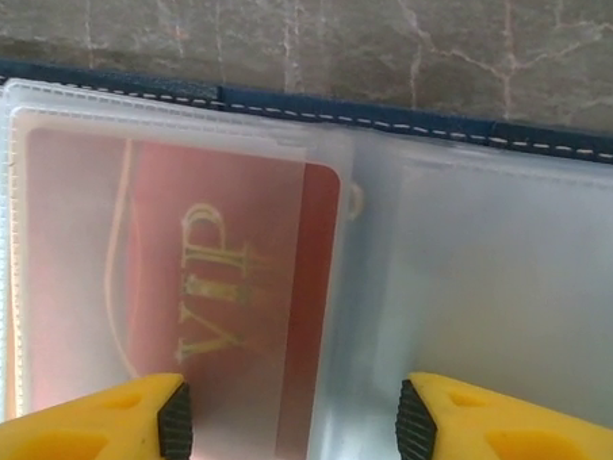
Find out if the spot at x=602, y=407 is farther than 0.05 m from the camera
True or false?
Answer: True.
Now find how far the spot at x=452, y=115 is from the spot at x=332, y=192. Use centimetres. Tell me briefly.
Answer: A string stretched from the spot at x=332, y=192 to the spot at x=452, y=115 would measure 2.3 cm.
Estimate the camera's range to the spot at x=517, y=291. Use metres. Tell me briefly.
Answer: The z-distance from the camera to the spot at x=517, y=291 is 0.089 m.
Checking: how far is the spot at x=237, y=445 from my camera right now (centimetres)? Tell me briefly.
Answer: The distance from the camera to the spot at x=237, y=445 is 10.2 cm.
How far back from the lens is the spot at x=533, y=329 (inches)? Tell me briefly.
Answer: The depth of the spot at x=533, y=329 is 3.6 in.
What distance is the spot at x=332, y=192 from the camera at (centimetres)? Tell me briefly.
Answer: The range from the camera to the spot at x=332, y=192 is 8.8 cm.
